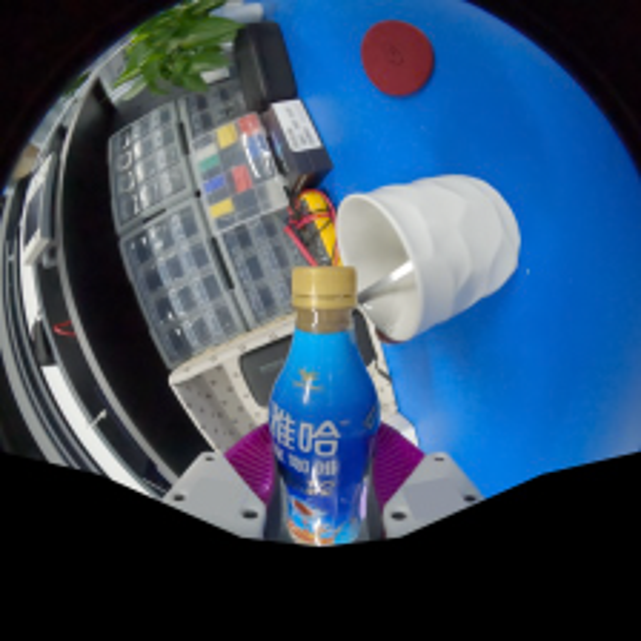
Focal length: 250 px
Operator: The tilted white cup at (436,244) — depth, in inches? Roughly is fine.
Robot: 4
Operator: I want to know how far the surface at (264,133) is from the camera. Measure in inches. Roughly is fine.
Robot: 13
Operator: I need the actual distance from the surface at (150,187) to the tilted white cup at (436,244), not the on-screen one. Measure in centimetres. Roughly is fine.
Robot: 50
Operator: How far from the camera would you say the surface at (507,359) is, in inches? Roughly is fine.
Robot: 6
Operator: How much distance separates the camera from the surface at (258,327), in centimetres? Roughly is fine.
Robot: 43
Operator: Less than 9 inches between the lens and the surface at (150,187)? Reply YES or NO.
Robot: NO
